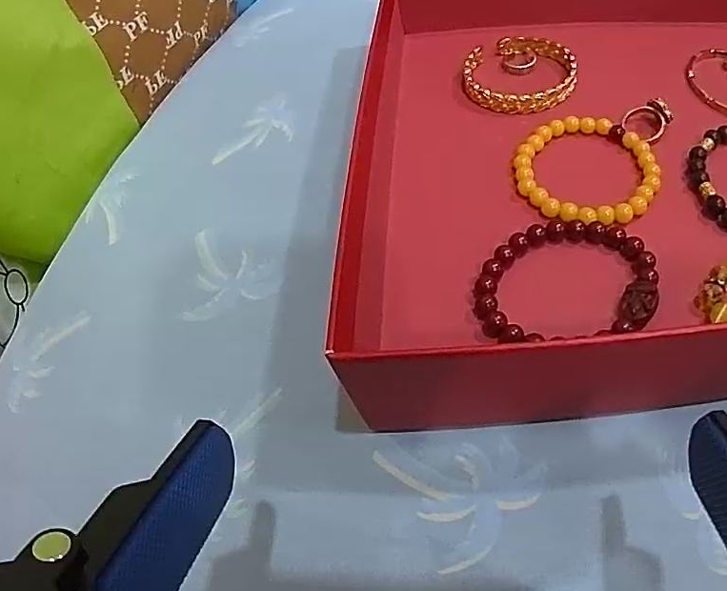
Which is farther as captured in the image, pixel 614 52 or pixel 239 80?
pixel 239 80

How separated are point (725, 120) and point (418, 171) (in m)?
0.149

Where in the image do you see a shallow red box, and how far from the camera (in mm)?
[646, 371], 140 mm

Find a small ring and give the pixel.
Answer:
(652, 112)

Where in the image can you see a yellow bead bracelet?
(588, 168)

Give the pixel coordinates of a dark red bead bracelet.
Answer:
(565, 282)

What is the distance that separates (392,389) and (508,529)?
0.054 m

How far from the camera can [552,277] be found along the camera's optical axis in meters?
0.200

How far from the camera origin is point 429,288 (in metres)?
0.209

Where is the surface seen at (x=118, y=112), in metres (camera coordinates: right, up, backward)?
(-0.146, 0.103, -0.310)

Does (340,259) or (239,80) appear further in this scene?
(239,80)

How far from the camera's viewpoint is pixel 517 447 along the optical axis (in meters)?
0.170

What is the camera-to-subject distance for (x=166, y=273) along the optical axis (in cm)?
24.3

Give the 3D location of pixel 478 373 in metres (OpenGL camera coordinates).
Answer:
(0.028, -0.020, -0.144)

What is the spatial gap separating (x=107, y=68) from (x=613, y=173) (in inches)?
10.79

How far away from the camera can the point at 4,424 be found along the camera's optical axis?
214 mm

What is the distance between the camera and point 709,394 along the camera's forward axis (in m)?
0.154

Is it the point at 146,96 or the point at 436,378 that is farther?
the point at 146,96

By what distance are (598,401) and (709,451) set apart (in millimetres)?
63

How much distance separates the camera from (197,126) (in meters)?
0.304

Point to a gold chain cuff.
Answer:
(521,79)

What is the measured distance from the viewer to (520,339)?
185 mm
